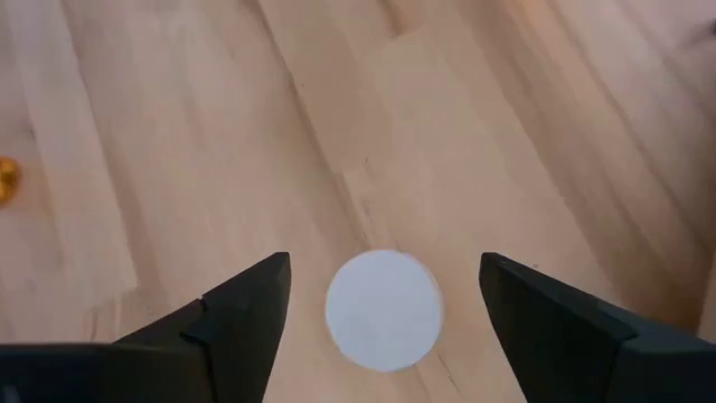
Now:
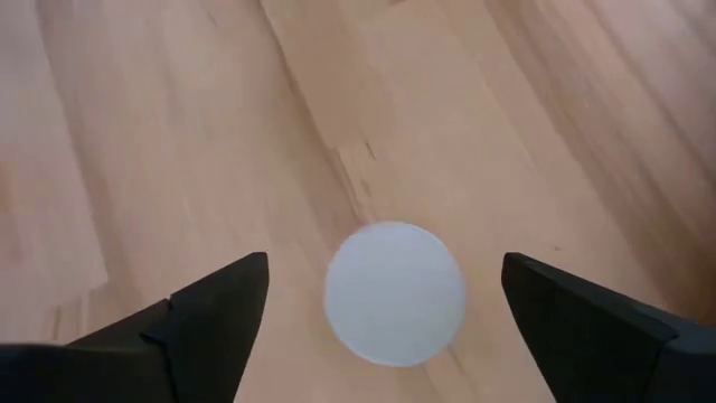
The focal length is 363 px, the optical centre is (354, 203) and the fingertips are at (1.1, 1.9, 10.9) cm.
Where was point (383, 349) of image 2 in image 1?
[373, 357]
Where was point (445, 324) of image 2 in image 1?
[425, 336]
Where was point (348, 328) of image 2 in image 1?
[346, 339]
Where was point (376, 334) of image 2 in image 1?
[368, 344]
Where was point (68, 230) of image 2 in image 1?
[103, 238]
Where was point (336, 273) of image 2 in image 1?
[336, 288]
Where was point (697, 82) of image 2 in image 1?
[668, 118]
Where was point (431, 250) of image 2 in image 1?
[416, 275]
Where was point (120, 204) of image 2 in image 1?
[148, 215]
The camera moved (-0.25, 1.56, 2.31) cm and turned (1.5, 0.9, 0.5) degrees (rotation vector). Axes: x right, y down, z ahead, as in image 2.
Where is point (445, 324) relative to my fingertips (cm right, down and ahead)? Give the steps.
In image 1: (425, 336)
Lens distortion: small
Without the rotation = (425, 336) rotated by (-1.5, -0.9, -0.5) degrees = (421, 346)
Shift in x = 421 - 445 = -24 px
Pixels from centre = 421 - 354 = 67 px
Depth = (focal length * move right - pixels from centre * move ahead) / shift = (363 * (-0.25) - 67 * 2.31) / (-24) = (-90.75 - 154.77) / (-24) = -245.52 / (-24) = 10.2 cm
Right of the camera = (x - centre x) * depth / focal length = (445 - 354) * 10.2 / 363 = 2.6 cm
Down from the camera = (y - centre y) * depth / focal length = (324 - 203) * 10.2 / 363 = 3.4 cm
From the fingertips = (right, down, depth) - fingertips = (2.6, 3.4, 10.2) - (1.1, 1.9, 10.9) = (1.5, 1.5, -0.7) cm
Would closing now pinch that exact spot? maybe
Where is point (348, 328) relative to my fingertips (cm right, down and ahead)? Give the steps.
In image 1: (346, 339)
Lens distortion: small
Without the rotation = (346, 339) rotated by (-1.5, -0.9, -0.5) degrees = (341, 350)
Shift in y = 350 - 328 = 22 px
Pixels from centre = 350 - 203 = 147 px
Depth = (focal length * move down - pixels from centre * move ahead) / shift = (363 * 1.56 - 147 * 2.31) / 22 = (566.28 - 339.57) / 22 = 226.71 / 22 = 10.3 cm
Right of the camera = (x - centre x) * depth / focal length = (348 - 354) * 10.3 / 363 = -0.2 cm
Down from the camera = (y - centre y) * depth / focal length = (328 - 203) * 10.3 / 363 = 3.5 cm
From the fingertips = (right, down, depth) - fingertips = (-0.2, 3.5, 10.3) - (1.1, 1.9, 10.9) = (-1.3, 1.6, -0.6) cm
Would closing now pinch that exact spot? maybe
